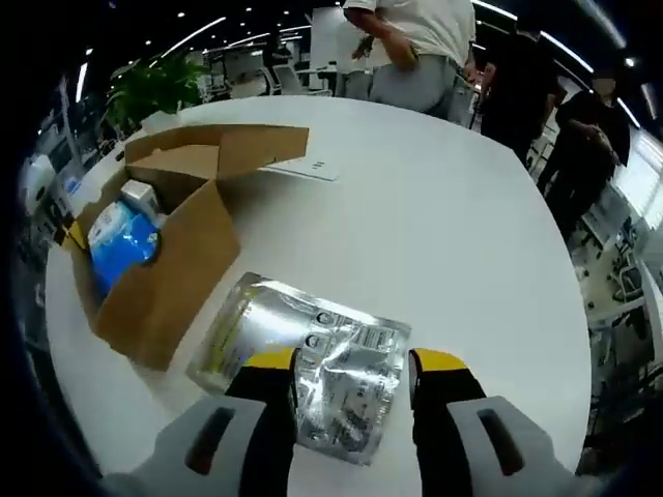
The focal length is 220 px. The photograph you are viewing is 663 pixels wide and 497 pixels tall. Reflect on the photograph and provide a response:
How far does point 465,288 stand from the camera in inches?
5.59

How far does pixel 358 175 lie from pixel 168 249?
172 millimetres

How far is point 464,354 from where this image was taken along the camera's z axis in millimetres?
122

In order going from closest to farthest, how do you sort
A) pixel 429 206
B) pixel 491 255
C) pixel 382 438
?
pixel 382 438
pixel 491 255
pixel 429 206

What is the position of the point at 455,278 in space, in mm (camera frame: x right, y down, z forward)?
(78, 18, 146)

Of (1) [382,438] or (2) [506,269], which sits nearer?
(1) [382,438]

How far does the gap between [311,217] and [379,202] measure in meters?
0.060

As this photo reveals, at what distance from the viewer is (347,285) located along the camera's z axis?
0.154m

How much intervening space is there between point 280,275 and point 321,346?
63 mm

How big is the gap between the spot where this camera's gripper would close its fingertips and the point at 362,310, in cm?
2.4

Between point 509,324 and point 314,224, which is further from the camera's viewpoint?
point 314,224

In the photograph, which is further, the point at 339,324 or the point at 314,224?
the point at 314,224

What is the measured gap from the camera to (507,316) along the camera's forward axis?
0.128 m

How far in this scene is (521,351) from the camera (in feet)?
0.374

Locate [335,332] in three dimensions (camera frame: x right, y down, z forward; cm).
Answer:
(-0.9, 5.3, 13.7)

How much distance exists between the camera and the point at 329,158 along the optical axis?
0.699 feet

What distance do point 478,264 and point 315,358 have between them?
0.137m

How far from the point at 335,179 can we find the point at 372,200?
0.144 feet

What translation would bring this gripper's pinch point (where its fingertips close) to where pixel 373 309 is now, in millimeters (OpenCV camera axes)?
(6, -17, 16)

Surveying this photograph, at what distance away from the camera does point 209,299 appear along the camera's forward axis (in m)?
0.159

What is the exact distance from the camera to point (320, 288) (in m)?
0.155

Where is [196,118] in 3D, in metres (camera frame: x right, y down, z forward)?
(-0.399, -0.353, 0.385)

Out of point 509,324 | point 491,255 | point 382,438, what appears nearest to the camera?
point 382,438

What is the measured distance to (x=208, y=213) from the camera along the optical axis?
0.131 m

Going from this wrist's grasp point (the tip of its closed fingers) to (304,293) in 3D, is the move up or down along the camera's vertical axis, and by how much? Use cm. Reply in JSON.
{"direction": "up", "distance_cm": 2.6}

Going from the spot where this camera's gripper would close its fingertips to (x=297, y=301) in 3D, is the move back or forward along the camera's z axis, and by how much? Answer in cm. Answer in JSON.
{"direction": "forward", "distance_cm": 2.2}

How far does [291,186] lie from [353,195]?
6.4cm
